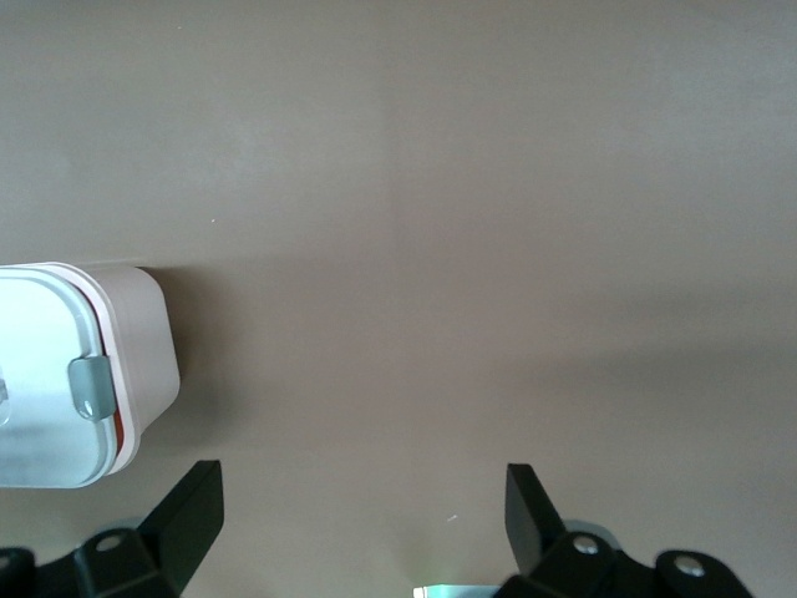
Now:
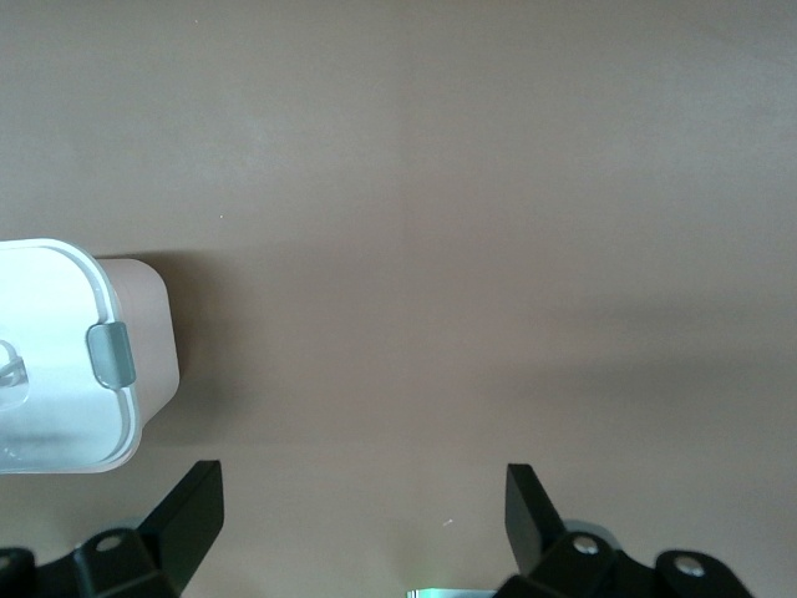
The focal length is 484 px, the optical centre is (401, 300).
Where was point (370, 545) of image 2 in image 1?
[375, 542]
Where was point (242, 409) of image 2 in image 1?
[242, 411]
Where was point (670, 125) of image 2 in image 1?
[660, 106]
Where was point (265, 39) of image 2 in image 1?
[247, 42]
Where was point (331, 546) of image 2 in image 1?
[337, 545]
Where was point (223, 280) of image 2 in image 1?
[218, 284]
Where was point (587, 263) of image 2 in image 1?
[580, 251]
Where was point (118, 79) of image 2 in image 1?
[107, 89]
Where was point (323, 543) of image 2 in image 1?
[328, 542]
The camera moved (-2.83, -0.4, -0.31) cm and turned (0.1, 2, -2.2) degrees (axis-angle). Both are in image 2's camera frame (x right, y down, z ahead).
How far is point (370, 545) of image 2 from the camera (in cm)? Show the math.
In image 1: (375, 542)
Lens distortion: small
Corrected for the turn = (375, 542) rotated by (-0.1, -2, 2.2) degrees = (349, 542)
Parallax in x = 349 - 370 = -21 px
Pixels from centre = 349 - 401 = -52 px
Depth = (focal length * move right - pixels from centre * move ahead) / parallax = (484 * (-2.83) - (-52) * (-0.31)) / (-21) = (-1369.72 - 16.12) / (-21) = -1385.84 / (-21) = 66.0 cm
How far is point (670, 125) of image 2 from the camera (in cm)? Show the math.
In image 1: (660, 106)
Lens distortion: small
Corrected for the turn = (660, 106) rotated by (-0.1, -2, 2.2) degrees = (646, 120)
Parallax in x = 646 - 670 = -24 px
Pixels from centre = 646 - 401 = 245 px
Depth = (focal length * move right - pixels from centre * move ahead) / parallax = (484 * (-2.83) - 245 * (-0.31)) / (-24) = (-1369.72 - (-75.95)) / (-24) = -1293.77 / (-24) = 53.9 cm
